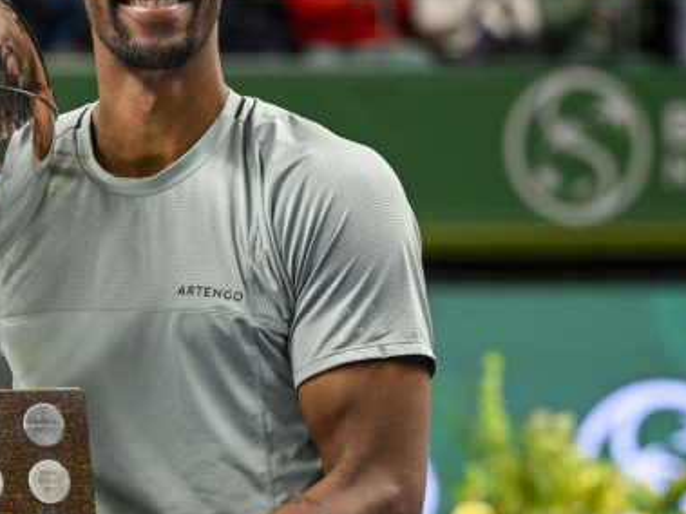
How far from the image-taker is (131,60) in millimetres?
5553

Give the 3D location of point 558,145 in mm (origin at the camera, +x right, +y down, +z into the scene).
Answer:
(838, -434, 17500)

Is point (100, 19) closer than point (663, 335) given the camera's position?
Yes

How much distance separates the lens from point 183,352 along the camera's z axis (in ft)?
17.7

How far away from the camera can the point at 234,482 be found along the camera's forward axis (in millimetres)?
5399

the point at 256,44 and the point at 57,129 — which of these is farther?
the point at 256,44

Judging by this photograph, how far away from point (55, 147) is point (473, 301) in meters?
12.0

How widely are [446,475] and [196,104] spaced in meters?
11.4

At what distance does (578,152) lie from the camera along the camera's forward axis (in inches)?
691

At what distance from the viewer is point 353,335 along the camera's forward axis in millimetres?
5298

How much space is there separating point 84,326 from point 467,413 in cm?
1100

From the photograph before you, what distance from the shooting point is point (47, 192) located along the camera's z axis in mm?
5666

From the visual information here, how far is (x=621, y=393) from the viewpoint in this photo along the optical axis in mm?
17456

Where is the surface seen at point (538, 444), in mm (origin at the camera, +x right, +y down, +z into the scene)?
(467, 448, 10755)

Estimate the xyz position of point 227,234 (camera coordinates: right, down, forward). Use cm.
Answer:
(-14, -3, 548)

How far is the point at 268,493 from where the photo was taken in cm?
540

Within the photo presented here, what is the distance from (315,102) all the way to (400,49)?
2.24 ft

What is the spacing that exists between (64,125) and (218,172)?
37 cm

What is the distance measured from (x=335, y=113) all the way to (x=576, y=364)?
4.60 ft

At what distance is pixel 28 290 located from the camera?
561 cm

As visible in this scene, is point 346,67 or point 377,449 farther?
point 346,67
